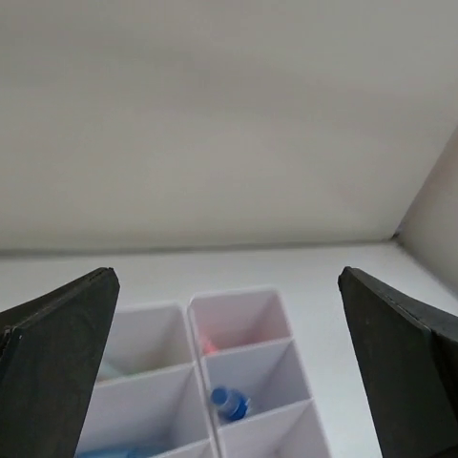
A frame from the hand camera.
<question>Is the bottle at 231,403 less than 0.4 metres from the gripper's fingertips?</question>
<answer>yes</answer>
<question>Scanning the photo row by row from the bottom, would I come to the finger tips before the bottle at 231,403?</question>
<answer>no</answer>
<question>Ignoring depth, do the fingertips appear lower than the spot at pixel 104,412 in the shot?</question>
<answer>no</answer>
